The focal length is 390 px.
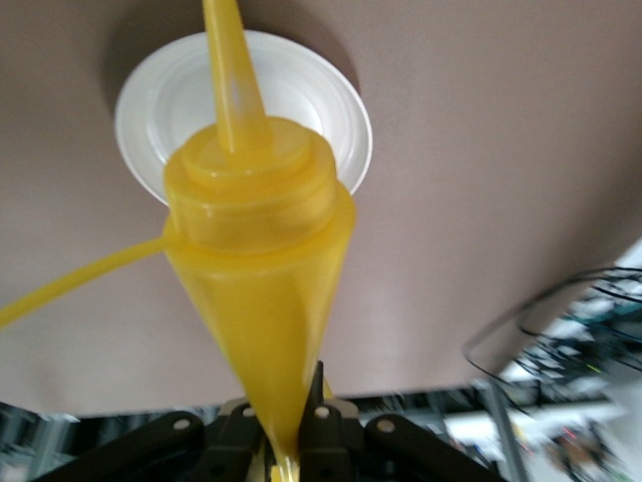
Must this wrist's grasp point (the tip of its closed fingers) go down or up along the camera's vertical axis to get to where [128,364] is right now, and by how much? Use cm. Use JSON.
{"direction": "down", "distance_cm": 18.1}

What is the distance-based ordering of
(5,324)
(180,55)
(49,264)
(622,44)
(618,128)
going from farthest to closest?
(5,324)
(49,264)
(618,128)
(622,44)
(180,55)

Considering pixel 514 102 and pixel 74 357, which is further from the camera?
pixel 74 357

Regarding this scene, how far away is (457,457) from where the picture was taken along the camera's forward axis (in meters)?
0.10

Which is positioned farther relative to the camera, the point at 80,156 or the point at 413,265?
the point at 413,265

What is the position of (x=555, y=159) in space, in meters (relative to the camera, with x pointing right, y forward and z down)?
(0.230, 0.381, -0.083)

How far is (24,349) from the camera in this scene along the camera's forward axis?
2.177ft

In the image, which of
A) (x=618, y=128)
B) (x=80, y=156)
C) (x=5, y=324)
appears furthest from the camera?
(x=5, y=324)

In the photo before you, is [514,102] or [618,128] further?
[618,128]

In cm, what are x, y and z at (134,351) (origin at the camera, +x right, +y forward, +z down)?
(-35.1, 71.7, 20.3)

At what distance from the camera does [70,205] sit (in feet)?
1.25

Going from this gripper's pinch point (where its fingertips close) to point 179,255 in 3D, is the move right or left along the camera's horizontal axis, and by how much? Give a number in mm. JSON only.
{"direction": "left", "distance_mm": 20}

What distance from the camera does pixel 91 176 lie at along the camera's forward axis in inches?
13.80

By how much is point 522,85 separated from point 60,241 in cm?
48.1

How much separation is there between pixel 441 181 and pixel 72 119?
0.33m

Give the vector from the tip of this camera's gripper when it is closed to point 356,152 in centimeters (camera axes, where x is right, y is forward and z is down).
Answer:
(3.9, 16.2, -13.6)

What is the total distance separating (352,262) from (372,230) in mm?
73

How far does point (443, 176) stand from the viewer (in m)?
0.39

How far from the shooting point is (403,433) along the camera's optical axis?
10.6 cm

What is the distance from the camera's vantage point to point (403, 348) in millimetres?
834

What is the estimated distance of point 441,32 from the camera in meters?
0.27

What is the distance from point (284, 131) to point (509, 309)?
0.71m

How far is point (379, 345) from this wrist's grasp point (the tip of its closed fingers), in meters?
0.67

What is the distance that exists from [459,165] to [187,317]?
1.521 ft

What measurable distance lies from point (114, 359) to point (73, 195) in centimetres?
48.9

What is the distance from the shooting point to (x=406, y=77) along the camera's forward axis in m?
0.29

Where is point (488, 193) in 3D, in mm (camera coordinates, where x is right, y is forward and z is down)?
(178, 418, -53)
